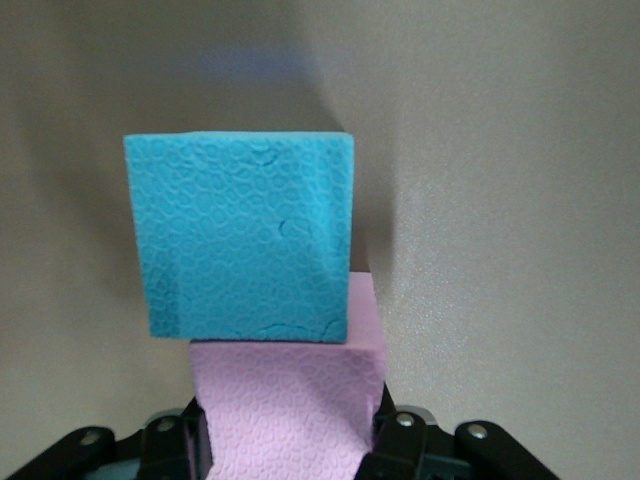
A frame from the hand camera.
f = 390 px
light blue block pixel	(240, 240)
